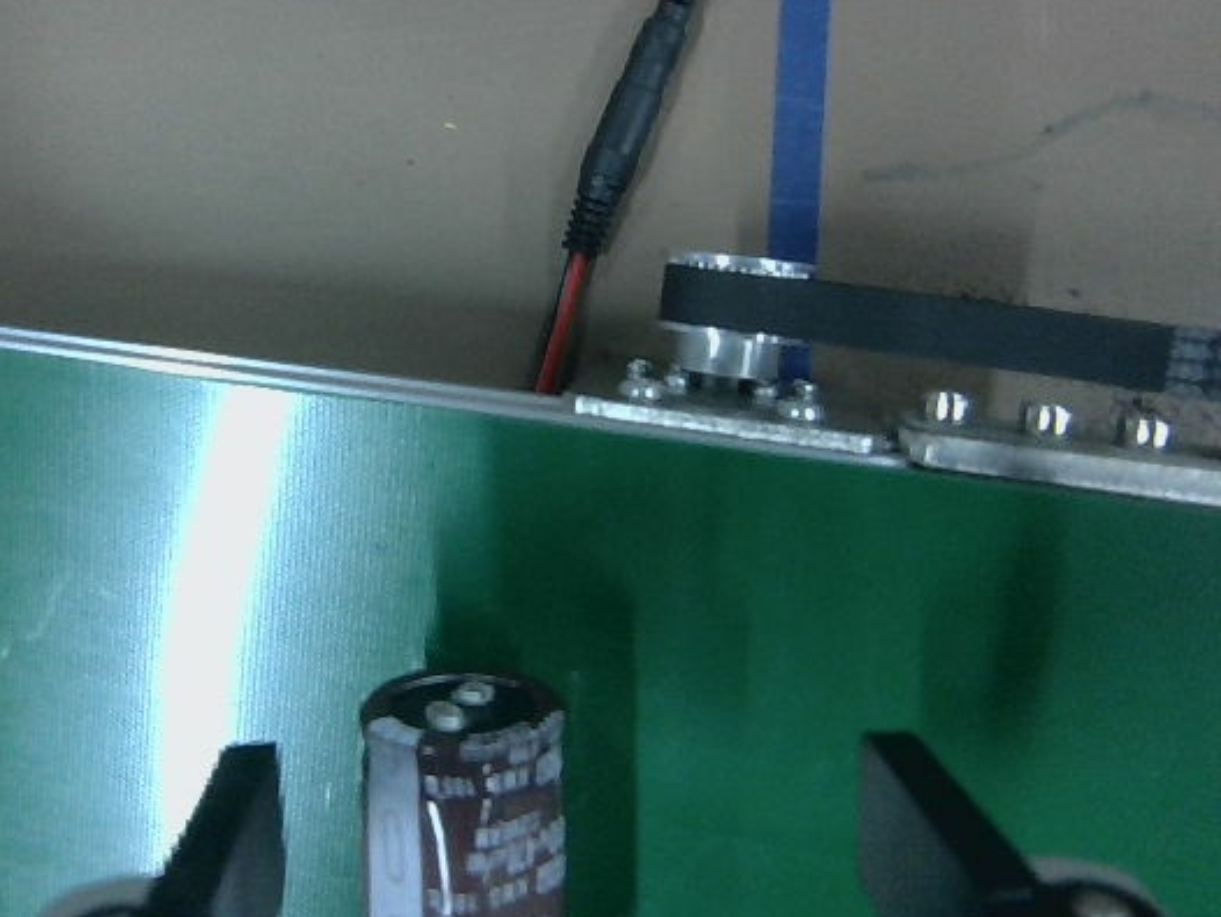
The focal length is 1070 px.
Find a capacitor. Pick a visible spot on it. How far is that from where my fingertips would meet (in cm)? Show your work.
Where the fingertips would meet: pixel (564, 770), depth ≈ 16.0 cm
Capacitor: pixel (465, 820), depth ≈ 14.4 cm
Ahead = object depth − fingertip depth = 14.4 − 16.0 = -1.6 cm
Right of the fingertips ≈ -1.4 cm
Down from the fingertips ≈ 0.1 cm
Distance = √(ahead² + right² + down²) = √((-1.6)² + (-1.4)² + 0.1²) = 2.1 cm
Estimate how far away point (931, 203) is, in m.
0.219
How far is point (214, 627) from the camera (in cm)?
18.2
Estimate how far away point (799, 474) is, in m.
0.160
